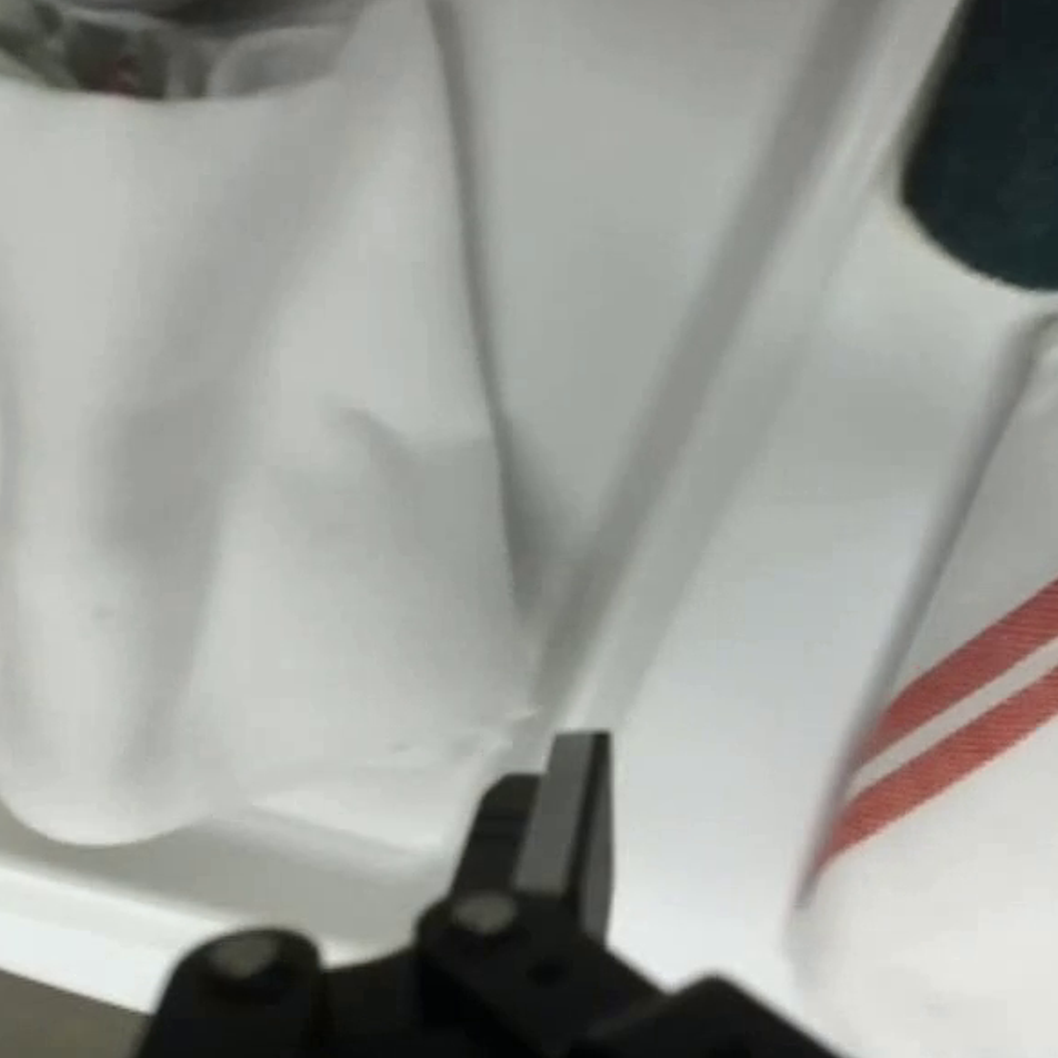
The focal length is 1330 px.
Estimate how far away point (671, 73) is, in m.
0.249
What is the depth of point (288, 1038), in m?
0.096
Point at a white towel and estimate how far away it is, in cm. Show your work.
Location: (162, 582)
Edges: (44, 88), (139, 837)
Size in the image = √((139 − 44)² + (837 − 88)²) = 755 px
Real size ≈ 14.4 cm
Distance = focal length × real size ÷ size in the image = 1330 × 14.4 ÷ 755 = 25.4 cm
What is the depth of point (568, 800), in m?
0.136
